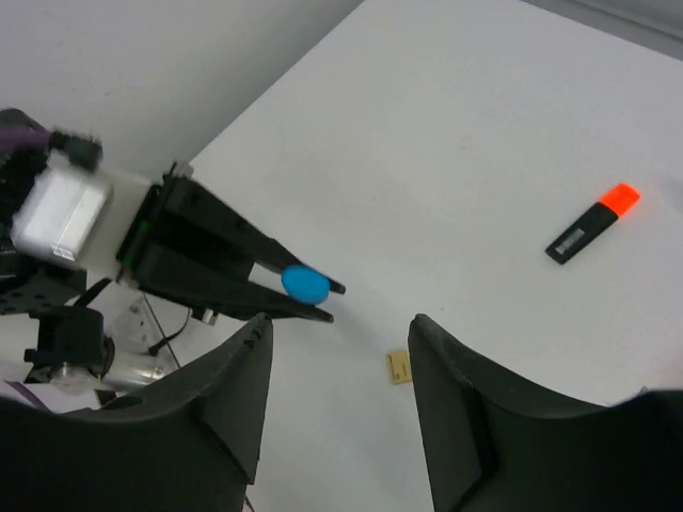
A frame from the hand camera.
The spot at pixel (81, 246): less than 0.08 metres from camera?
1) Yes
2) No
2

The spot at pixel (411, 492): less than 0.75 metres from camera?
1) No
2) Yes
2

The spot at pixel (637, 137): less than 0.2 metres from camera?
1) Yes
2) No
2

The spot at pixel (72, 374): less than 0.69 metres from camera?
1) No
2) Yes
2

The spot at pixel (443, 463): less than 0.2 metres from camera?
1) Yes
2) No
1

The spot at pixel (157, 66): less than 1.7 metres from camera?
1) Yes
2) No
1

